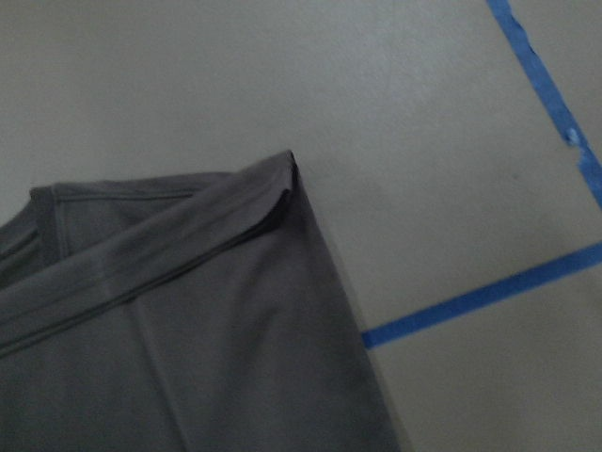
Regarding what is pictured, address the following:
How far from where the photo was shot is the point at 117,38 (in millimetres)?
313

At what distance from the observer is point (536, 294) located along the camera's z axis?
22.2cm

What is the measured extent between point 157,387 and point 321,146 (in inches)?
6.93

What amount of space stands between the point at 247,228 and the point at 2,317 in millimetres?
190

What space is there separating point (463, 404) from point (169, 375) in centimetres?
16.7

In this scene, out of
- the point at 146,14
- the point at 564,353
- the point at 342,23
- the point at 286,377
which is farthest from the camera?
the point at 146,14

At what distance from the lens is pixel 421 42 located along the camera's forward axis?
25.7cm

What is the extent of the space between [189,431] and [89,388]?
7.4cm

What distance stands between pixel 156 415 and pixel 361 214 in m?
0.171

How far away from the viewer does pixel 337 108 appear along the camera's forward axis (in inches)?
10.39

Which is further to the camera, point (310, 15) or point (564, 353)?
point (310, 15)

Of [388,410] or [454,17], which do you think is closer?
[388,410]

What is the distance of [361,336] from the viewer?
238 mm

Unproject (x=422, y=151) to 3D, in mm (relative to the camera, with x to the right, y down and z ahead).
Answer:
(69, -42, 247)

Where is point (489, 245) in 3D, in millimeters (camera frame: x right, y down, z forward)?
(99, 11, 231)

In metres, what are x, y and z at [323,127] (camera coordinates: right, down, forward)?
(0.013, -0.059, 0.264)

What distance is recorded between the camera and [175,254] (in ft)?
0.897

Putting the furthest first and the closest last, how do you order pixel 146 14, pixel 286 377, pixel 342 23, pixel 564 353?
pixel 146 14
pixel 342 23
pixel 286 377
pixel 564 353

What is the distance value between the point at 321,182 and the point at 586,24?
0.167 m

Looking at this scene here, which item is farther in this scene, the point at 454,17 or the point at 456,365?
the point at 454,17

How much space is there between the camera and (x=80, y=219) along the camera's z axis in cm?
29.6

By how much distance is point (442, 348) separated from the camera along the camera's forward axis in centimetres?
22.9

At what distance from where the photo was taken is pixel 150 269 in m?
0.276
